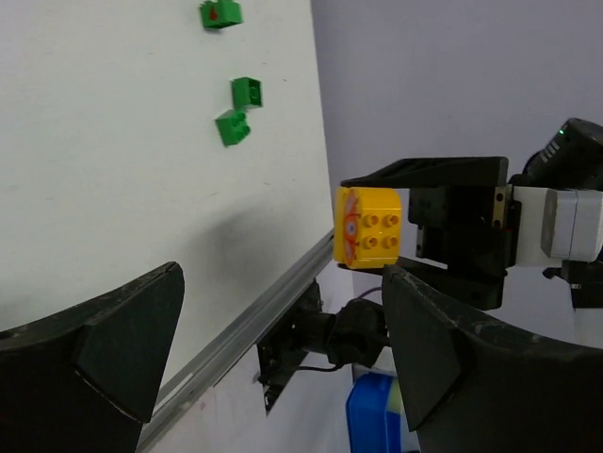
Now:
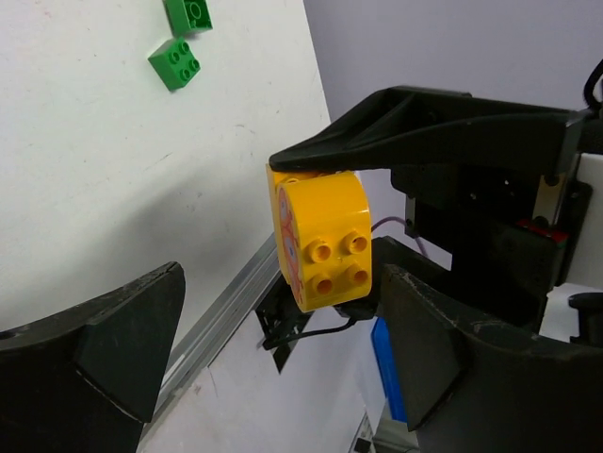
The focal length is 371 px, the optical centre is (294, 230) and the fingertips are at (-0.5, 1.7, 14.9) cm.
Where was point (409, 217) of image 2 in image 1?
[419, 243]
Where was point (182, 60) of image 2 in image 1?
[240, 125]
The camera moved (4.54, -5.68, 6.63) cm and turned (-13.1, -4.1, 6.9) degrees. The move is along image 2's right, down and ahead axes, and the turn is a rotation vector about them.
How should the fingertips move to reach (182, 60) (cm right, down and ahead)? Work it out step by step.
Same point in image 1: (240, 125)
Lens distortion: small
Corrected for the turn = (240, 125) rotated by (13.1, 4.1, -6.9) degrees = (244, 34)
Parallax in x = 244 - 182 = 62 px
Pixels from centre = 244 - 294 = -50 px
Depth = (focal length * move right - pixels from centre * move ahead) / parallax = (371 * 4.54 - (-50) * 6.63) / 62 = (1684.34 - (-331.5)) / 62 = 2015.84 / 62 = 32.5 cm
Right of the camera = (x - centre x) * depth / focal length = (182 - 294) * 32.5 / 371 = -9.8 cm
Down from the camera = (y - centre y) * depth / focal length = (60 - 230) * 32.5 / 371 = -14.9 cm
Offset = (right, down, depth) - fingertips = (-9.8, -14.9, 32.5) - (-0.5, 1.7, 14.9) = (-9.3, -16.6, 17.6) cm
Would the fingertips close on that exact spot? no
